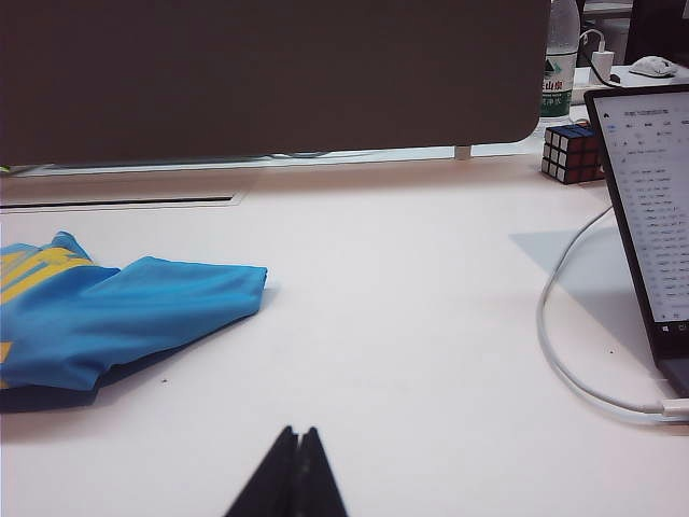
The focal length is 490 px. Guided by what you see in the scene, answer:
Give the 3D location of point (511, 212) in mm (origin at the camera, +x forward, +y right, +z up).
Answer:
(567, 186, 51)

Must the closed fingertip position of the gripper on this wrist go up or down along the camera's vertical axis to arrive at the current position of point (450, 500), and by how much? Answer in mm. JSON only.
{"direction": "down", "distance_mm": 89}

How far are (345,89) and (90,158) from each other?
1.289 ft

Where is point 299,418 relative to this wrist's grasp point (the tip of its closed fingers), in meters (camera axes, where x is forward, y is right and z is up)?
(0.215, -0.023, -0.065)

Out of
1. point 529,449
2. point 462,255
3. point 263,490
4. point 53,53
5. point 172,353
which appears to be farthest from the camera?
point 53,53

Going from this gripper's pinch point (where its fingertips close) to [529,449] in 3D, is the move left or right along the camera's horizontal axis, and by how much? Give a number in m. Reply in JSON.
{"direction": "right", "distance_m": 0.111}

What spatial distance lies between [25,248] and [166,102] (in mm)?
311

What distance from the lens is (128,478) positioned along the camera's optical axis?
28.0 cm

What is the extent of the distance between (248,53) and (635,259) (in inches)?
20.36

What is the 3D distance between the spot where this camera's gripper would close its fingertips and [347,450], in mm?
207

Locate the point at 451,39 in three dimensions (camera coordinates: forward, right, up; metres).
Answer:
(0.619, 0.127, 0.274)

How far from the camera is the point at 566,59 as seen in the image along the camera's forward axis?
2.627ft

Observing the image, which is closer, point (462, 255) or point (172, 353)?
point (172, 353)

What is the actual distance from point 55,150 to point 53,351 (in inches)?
20.62

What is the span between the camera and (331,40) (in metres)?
0.624

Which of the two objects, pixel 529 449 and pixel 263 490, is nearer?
pixel 263 490

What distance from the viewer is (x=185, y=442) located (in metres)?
0.300

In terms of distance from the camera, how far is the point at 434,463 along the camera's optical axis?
27.6 centimetres

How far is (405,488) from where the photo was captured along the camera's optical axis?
264mm

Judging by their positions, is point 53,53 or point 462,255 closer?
point 462,255

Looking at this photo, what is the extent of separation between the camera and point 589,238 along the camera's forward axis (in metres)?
0.500

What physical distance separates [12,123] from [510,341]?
740 mm

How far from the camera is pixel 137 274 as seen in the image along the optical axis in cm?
42.4

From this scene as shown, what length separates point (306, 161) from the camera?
78.2 centimetres

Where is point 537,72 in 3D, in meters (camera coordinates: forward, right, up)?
(0.640, 0.243, 0.240)

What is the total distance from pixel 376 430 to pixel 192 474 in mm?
109

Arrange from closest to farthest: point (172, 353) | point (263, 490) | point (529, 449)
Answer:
point (263, 490)
point (529, 449)
point (172, 353)
